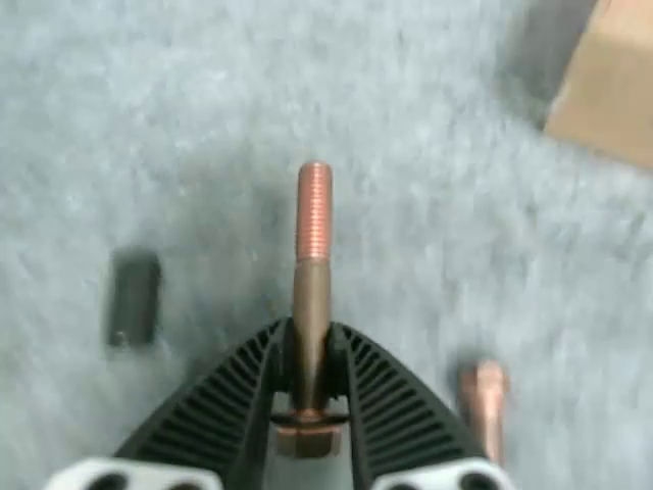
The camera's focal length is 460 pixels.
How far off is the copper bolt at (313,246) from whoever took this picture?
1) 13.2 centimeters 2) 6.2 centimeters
1

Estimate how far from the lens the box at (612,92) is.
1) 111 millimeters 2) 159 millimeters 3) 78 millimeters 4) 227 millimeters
2

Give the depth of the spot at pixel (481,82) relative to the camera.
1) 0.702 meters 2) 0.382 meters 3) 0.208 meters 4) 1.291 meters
3

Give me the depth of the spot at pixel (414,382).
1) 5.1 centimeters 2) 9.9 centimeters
2

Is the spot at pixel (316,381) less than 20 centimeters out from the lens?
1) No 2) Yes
2

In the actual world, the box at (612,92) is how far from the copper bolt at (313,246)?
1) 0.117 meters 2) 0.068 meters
1

